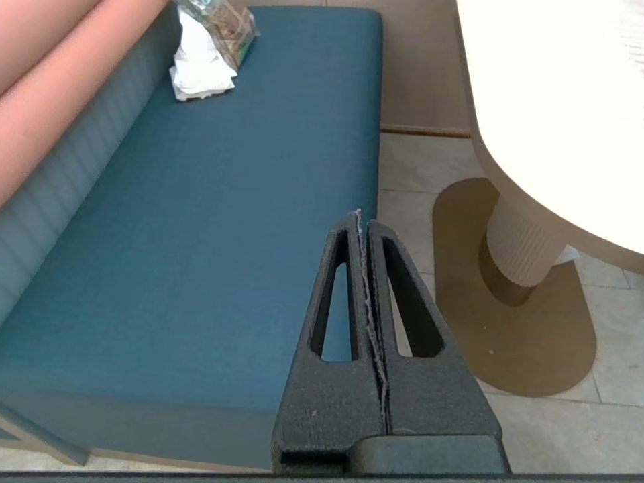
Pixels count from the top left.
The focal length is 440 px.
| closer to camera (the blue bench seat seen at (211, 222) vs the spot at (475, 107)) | The spot at (475, 107) |
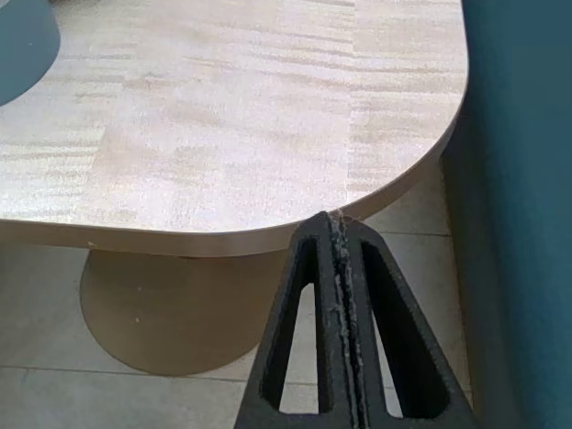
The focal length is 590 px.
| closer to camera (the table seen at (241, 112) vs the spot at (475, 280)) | The table seen at (241, 112) |
